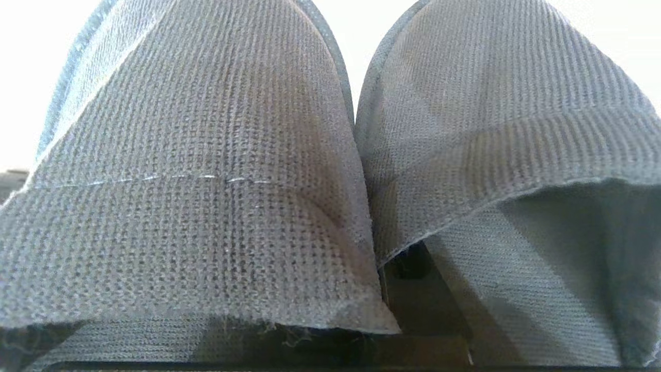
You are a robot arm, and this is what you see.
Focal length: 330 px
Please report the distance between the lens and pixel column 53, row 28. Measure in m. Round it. approx. 0.37 m
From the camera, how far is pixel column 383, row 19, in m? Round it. approx. 0.36 m
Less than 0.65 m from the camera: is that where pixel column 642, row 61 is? yes
